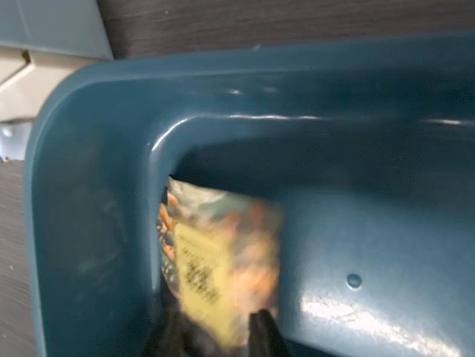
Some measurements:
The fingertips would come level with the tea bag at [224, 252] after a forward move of 2.3 cm.
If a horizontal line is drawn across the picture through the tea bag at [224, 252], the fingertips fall below it.
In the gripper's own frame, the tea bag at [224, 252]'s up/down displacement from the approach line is 0.5 cm up.
